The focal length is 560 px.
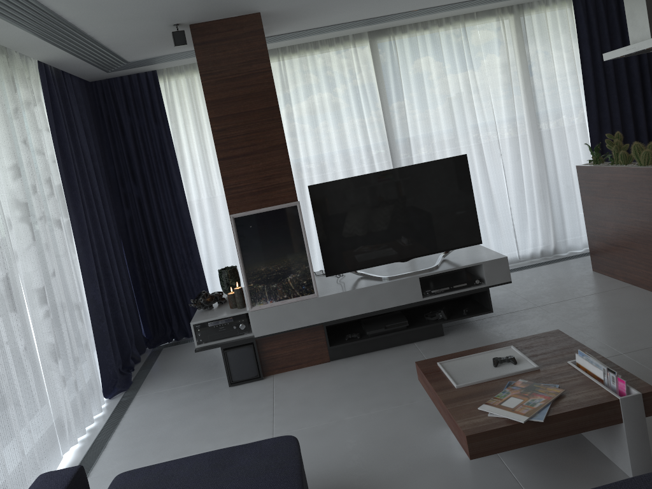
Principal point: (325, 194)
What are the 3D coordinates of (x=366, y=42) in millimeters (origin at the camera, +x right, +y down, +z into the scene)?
(396, -1487, 5504)

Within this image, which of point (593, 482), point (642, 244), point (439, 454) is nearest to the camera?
point (593, 482)

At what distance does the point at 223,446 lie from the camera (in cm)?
318

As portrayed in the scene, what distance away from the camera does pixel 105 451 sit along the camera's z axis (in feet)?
11.1

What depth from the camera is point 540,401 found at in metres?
2.30

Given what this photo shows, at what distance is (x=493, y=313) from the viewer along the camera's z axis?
4457mm

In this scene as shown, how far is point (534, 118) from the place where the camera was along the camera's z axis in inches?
222

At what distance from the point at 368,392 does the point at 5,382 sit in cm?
202

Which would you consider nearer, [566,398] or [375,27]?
[566,398]

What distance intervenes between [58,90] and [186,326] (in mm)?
2407

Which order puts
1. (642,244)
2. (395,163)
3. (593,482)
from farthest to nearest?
(395,163), (642,244), (593,482)

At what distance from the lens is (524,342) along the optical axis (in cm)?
294

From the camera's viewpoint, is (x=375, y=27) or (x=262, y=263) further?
(x=375, y=27)

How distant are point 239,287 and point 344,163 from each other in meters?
1.90

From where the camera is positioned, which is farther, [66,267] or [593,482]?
[66,267]

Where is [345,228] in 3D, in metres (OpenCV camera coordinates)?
(0.15, 0.26, 4.22)

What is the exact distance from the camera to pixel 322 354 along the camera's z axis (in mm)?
4109

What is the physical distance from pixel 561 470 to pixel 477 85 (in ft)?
13.0

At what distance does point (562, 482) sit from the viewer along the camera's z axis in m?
2.32

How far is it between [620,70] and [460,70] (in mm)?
1628

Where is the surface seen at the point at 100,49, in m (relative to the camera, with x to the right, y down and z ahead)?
(-1.62, -1.05, 4.06)

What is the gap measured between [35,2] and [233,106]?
55.5 inches

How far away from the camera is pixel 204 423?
139 inches
